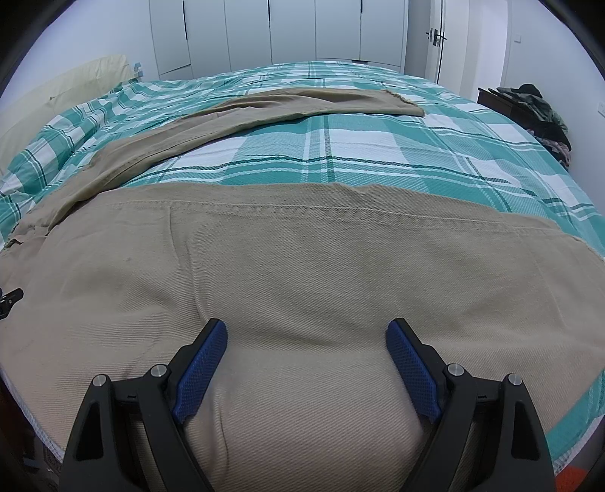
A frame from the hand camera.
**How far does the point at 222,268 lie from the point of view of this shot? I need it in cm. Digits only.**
11.9

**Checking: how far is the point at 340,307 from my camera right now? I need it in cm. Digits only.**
10.4

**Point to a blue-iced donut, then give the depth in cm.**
Not in view.

